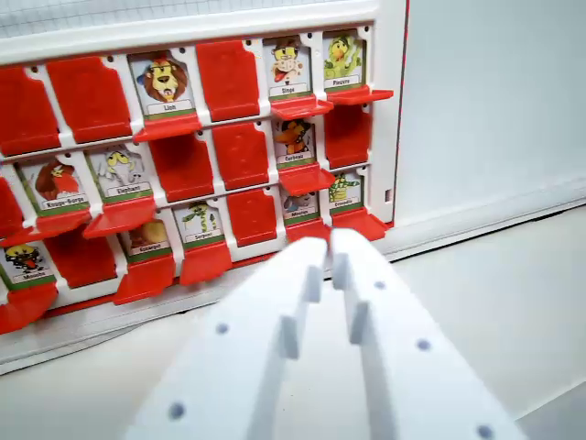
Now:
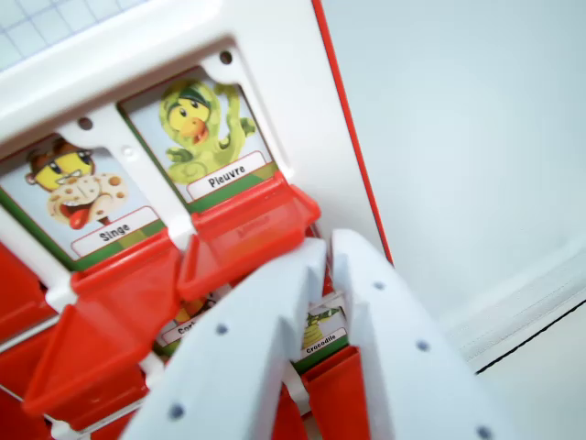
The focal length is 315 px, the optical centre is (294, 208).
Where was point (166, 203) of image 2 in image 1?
[319, 82]
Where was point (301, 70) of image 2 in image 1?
[392, 43]
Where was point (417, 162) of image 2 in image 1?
[420, 116]
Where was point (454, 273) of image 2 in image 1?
[421, 190]
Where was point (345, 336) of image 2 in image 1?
[359, 202]
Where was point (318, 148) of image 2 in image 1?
[386, 80]
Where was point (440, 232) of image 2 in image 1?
[421, 161]
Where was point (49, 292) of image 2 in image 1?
[261, 103]
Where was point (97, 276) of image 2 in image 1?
[282, 103]
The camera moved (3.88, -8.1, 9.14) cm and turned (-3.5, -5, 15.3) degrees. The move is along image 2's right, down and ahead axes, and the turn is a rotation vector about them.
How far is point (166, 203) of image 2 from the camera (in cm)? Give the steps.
Same point in image 1: (319, 82)
Lens distortion: small
Without the rotation = (319, 82) rotated by (3.5, 5, -15.3) degrees = (310, 52)
Parallax in y = 52 - 203 = -151 px
Pixels from centre = 52 - 208 = -156 px
Depth = (focal length * move down - pixels from centre * move ahead) / parallax = (315 * (-8.1) - (-156) * 9.14) / (-151) = (-2551.5 - (-1425.84)) / (-151) = -1125.66 / (-151) = 7.5 cm
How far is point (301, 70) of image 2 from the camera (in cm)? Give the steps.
Same point in image 1: (392, 43)
Lens distortion: small
Without the rotation = (392, 43) rotated by (3.5, 5, -15.3) degrees = (374, -12)
Parallax in y = -12 - 70 = -82 px
Pixels from centre = -12 - 208 = -220 px
Depth = (focal length * move down - pixels from centre * move ahead) / parallax = (315 * (-8.1) - (-220) * 9.14) / (-82) = (-2551.5 - (-2010.8)) / (-82) = -540.7 / (-82) = 6.6 cm
